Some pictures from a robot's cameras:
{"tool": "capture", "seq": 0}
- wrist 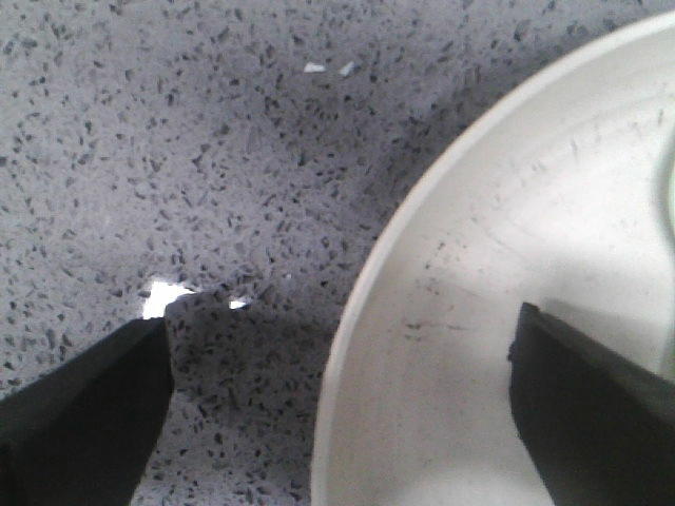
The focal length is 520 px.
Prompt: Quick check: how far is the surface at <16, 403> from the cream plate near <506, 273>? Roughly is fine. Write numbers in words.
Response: ten centimetres

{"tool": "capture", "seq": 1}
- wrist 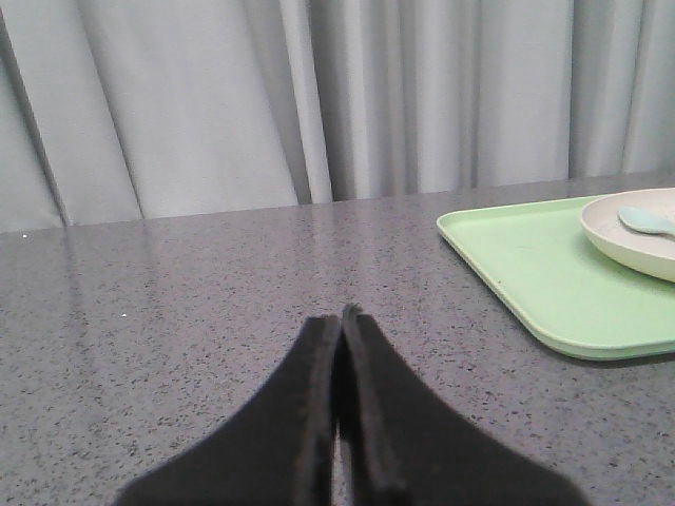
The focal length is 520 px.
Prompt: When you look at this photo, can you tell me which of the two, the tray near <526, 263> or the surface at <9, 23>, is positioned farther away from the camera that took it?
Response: the surface at <9, 23>

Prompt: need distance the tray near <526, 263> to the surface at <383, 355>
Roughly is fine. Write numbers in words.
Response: thirty-five centimetres

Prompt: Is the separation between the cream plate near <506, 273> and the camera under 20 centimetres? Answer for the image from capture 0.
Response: yes

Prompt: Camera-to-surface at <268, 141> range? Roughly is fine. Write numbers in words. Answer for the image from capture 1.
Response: sixty-three centimetres

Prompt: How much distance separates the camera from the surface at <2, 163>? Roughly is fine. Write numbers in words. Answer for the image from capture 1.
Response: sixty-one centimetres

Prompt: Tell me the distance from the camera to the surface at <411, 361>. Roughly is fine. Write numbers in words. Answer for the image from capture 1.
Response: thirty centimetres

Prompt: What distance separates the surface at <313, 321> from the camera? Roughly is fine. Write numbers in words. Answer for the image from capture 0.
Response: thirteen centimetres

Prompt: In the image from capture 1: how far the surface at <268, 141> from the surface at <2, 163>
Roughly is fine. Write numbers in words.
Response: thirty-one centimetres

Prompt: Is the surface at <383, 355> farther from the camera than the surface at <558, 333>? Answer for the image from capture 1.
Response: no

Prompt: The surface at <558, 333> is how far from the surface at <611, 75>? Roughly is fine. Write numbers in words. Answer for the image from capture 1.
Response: forty-four centimetres

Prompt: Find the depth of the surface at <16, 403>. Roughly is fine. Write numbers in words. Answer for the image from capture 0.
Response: seven centimetres

